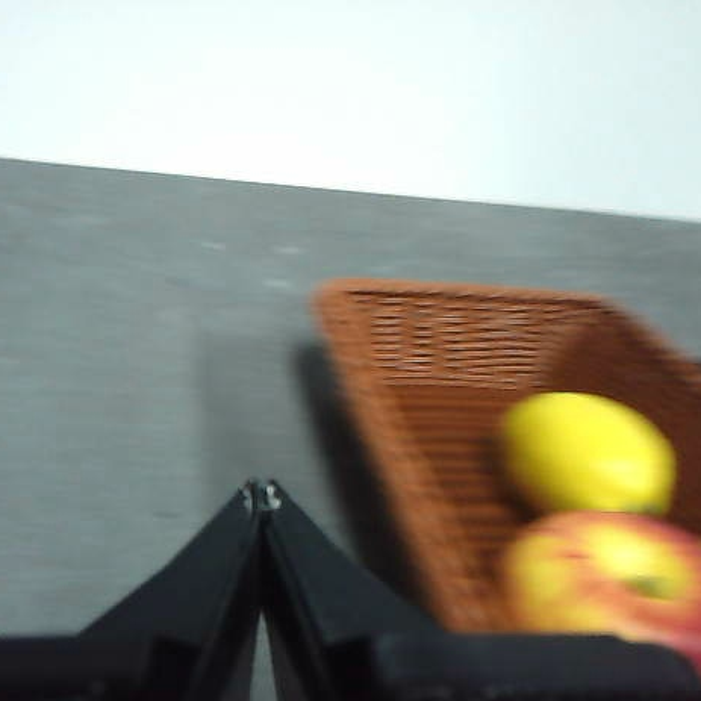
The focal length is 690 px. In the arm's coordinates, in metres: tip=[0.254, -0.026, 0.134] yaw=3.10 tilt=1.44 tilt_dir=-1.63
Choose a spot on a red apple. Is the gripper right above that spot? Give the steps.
Red apple: pixel (612, 583)
Where the gripper would land: below the picture
Gap right in the picture: about 0.106 m
Gap up in the picture: about 0.038 m
Picture right, in the arm's axes = (cos(yaw), sin(yaw)) = (cos(3.10), sin(3.10)) = (-0.999, 0.042)
Picture up, in the arm's axes = (-sin(yaw), cos(yaw)) = (-0.042, -0.999)
Move = gap right * picture right + gap up * picture up = 0.106 * (-0.999, 0.042) + 0.038 * (-0.042, -0.999) = (-0.107, -0.034) m
Target = tip + move = (0.254, -0.026) + (-0.107, -0.034) = (0.147, -0.060) m
Length of the move = sqrt((-0.107)^2 + (-0.034)^2) = 0.112 m
Lined up (within 0.02 m)? 0.112 >= 0.02, so no
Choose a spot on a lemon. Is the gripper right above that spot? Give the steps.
Lemon: pixel (586, 451)
Where the gripper would land: below the picture
Gap right in the picture: about 0.146 m
Gap up in the picture: about 0.133 m
Picture right, in the arm's axes = (cos(yaw), sin(yaw)) = (cos(3.10), sin(3.10)) = (-0.999, 0.042)
Picture up, in the arm's axes = (-sin(yaw), cos(yaw)) = (-0.042, -0.999)
Move = gap right * picture right + gap up * picture up = 0.146 * (-0.999, 0.042) + 0.133 * (-0.042, -0.999) = (-0.151, -0.127) m
Target = tip + move = (0.254, -0.026) + (-0.151, -0.127) = (0.103, -0.153) m
Length of the move = sqrt((-0.151)^2 + (-0.127)^2) = 0.197 m
Lined up (within 0.02 m)? 0.197 >= 0.02, so no
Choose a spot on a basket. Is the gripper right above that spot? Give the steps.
Basket: pixel (432, 394)
Where the gripper would land: below the picture
Gap right in the picture: about 0.116 m
Gap up in the picture: about 0.243 m
Picture right, in the arm's axes = (cos(yaw), sin(yaw)) = (cos(3.10), sin(3.10)) = (-0.999, 0.042)
Picture up, in the arm's axes = (-sin(yaw), cos(yaw)) = (-0.042, -0.999)
Move = gap right * picture right + gap up * picture up = 0.116 * (-0.999, 0.042) + 0.243 * (-0.042, -0.999) = (-0.126, -0.238) m
Target = tip + move = (0.254, -0.026) + (-0.126, -0.238) = (0.128, -0.264) m
Length of the move = sqrt((-0.126)^2 + (-0.238)^2) = 0.269 m
Lined up (within 0.02 m)? 0.269 >= 0.02, so no
